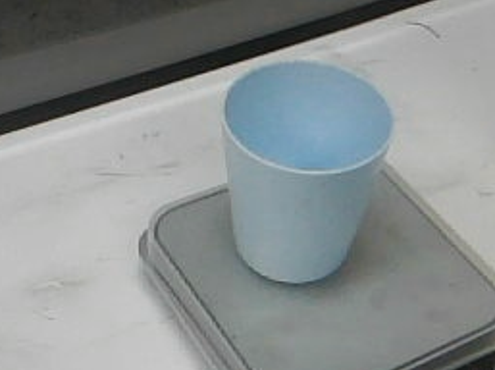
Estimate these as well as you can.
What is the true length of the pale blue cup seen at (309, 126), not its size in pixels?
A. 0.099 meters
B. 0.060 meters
A
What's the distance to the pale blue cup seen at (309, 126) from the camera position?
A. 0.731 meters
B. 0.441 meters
B
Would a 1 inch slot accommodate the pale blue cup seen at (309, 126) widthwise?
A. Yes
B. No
B
